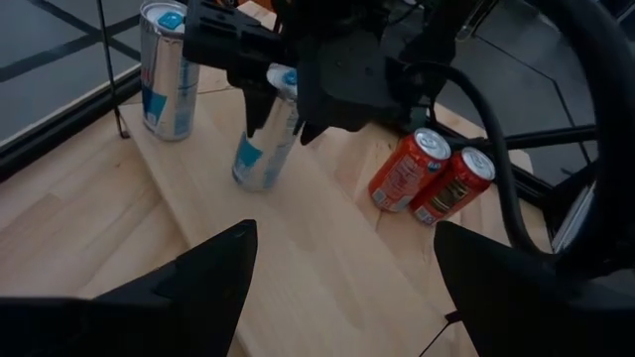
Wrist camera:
- Is the silver can seen at (169, 72) closer to the image's left edge than to its right edge?
- yes
- If you average the pixel positions of the red can seen at (418, 162) and the silver can seen at (169, 72), is the result to the left or right of the red can seen at (418, 162)?
- left
- Discarding the one that sits higher in the picture, which of the red can seen at (418, 162) or the silver can seen at (169, 72) is kept?
- the red can
